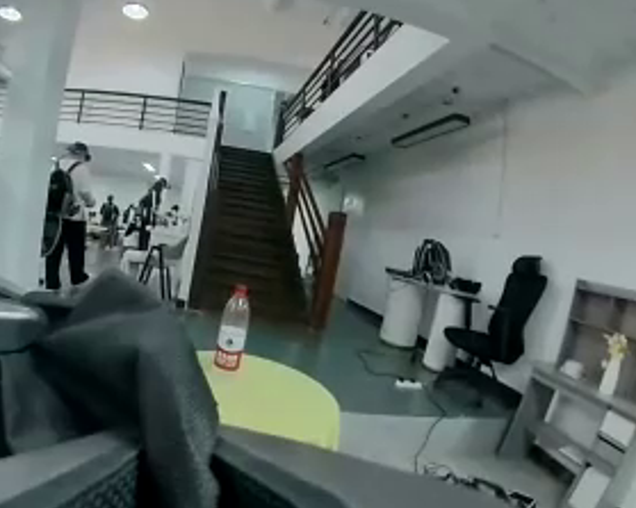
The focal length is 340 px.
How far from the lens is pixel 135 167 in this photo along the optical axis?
20.612 feet

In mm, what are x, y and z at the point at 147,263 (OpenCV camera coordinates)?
(-1689, 96, 3164)

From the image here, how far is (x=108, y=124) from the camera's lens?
5738 millimetres

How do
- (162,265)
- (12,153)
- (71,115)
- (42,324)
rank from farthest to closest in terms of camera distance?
(71,115), (162,265), (12,153), (42,324)

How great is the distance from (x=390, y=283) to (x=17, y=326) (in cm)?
400.7

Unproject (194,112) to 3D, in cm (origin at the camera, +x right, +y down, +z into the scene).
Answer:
(-231.2, -290.1, 635.8)

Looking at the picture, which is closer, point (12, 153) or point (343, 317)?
point (12, 153)

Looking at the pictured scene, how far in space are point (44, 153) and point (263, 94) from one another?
20.706 feet

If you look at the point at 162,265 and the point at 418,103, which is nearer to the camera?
the point at 162,265

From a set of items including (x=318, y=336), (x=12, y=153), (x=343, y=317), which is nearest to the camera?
(x=12, y=153)

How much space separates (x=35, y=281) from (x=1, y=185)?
0.574 metres

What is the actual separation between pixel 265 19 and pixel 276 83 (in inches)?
53.14

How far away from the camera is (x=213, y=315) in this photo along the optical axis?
10.721ft

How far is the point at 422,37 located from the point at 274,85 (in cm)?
525.5

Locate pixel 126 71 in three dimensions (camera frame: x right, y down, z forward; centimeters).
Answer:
(-360.2, -383.3, 574.6)

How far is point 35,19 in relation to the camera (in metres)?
1.141

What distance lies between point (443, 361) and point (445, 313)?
0.439 metres

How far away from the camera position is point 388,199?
5.308 metres

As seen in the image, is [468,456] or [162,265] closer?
[468,456]

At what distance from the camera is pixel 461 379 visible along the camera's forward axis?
312.8 cm

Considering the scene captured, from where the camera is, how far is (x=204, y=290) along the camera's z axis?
3624 millimetres

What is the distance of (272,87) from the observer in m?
6.995

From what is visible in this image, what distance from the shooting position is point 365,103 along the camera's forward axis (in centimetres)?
336.0
